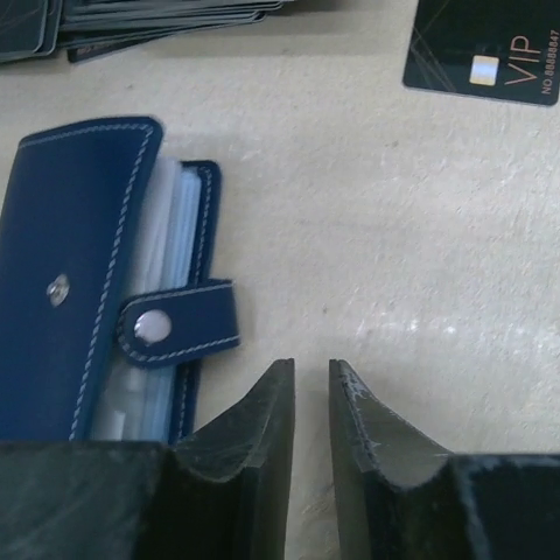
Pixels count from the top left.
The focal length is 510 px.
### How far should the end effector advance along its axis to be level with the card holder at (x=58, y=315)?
7 mm

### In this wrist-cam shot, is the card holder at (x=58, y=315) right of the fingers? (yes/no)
no

